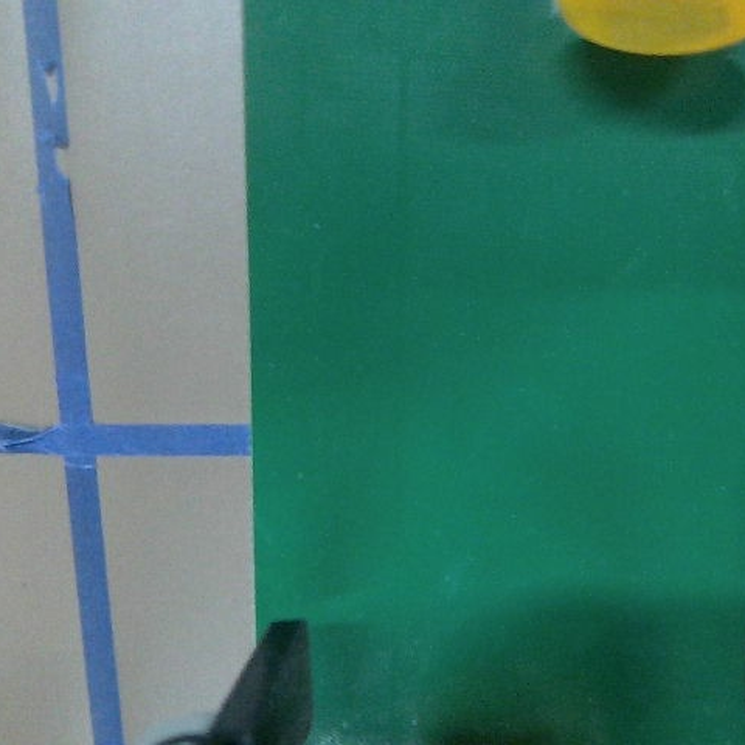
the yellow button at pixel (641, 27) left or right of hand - Right
